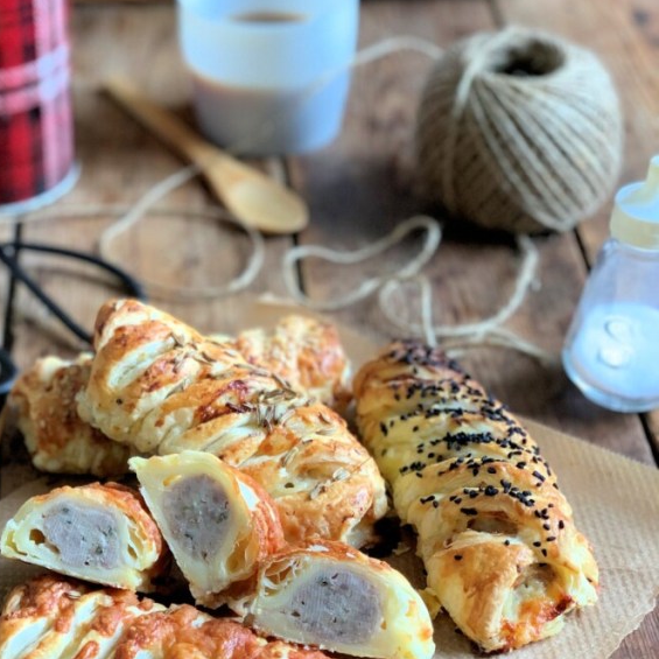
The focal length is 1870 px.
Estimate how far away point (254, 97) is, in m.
0.870
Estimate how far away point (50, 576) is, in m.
0.604
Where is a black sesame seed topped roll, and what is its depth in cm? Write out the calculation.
Location: (472, 497)
Endpoints: (387, 349), (554, 633)
Apparent span = sqrt((554 - 387)^2 + (633 - 349)^2) = 329 px
Real span: about 11.0 cm
Depth = focal length * real span / apparent span = 1870 * 11.0 / 329 = 62.5 cm
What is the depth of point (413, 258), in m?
0.827
